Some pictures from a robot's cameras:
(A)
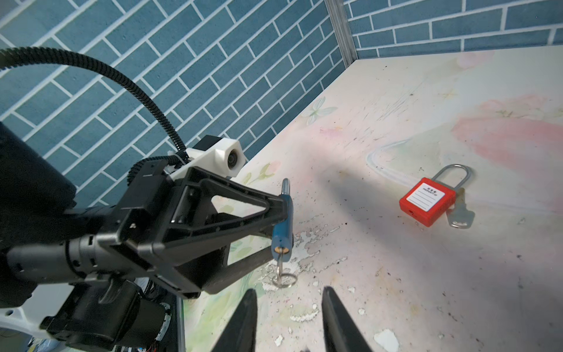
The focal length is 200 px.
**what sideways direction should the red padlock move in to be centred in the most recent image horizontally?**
left

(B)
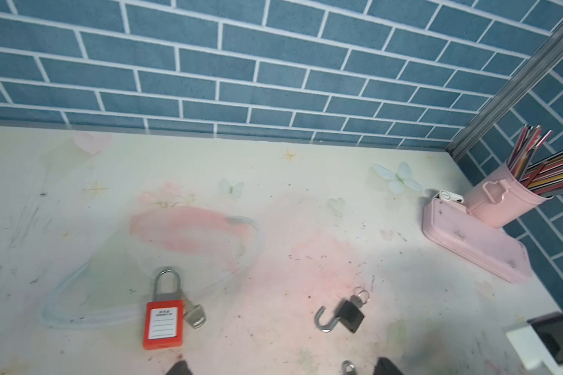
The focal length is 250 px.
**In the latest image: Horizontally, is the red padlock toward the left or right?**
left

